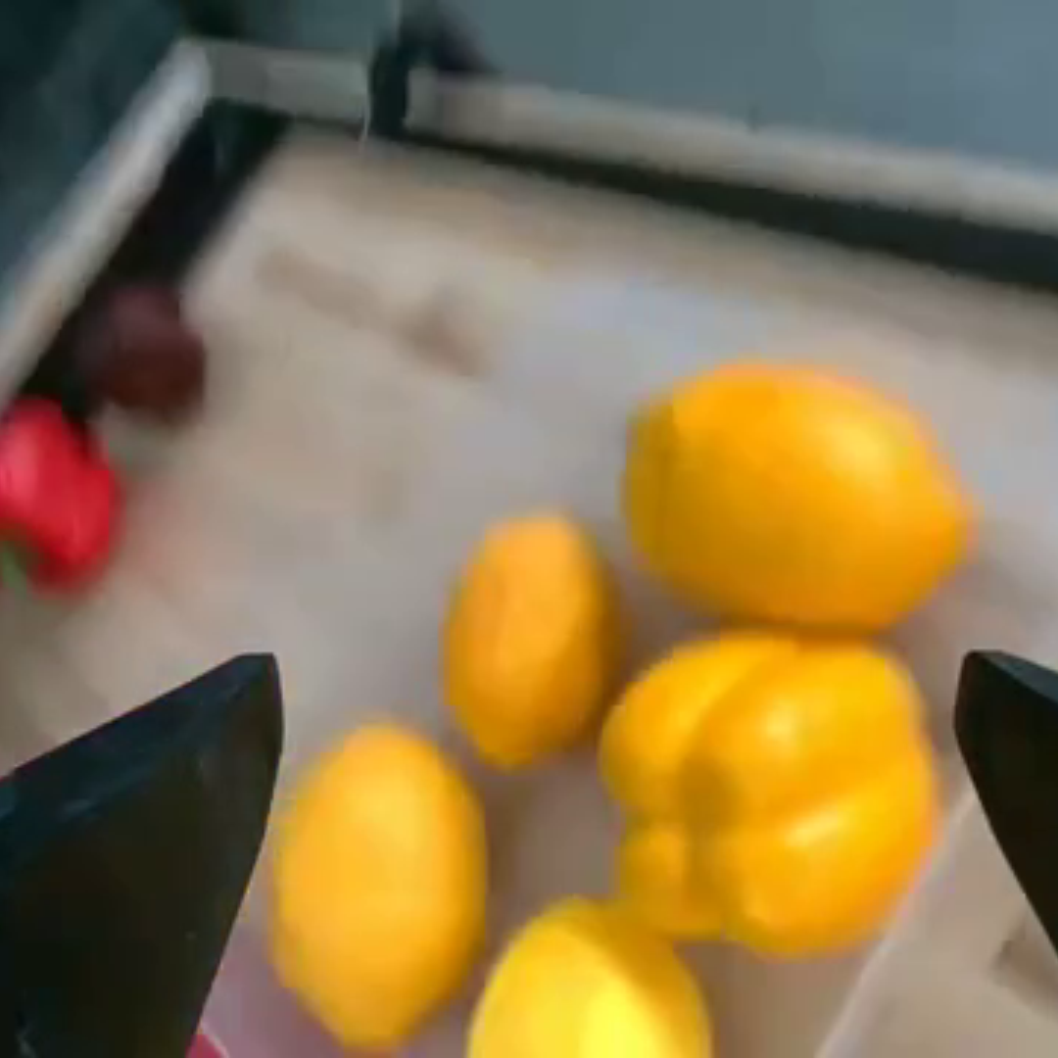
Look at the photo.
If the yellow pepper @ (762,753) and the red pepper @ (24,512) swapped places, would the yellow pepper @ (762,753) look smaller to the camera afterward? Yes.
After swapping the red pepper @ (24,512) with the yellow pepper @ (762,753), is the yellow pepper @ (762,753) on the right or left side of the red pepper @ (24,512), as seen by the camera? Left.
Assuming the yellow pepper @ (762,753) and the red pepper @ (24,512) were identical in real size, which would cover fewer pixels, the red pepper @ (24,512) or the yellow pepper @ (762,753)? The red pepper.
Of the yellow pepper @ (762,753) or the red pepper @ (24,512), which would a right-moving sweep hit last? The yellow pepper.
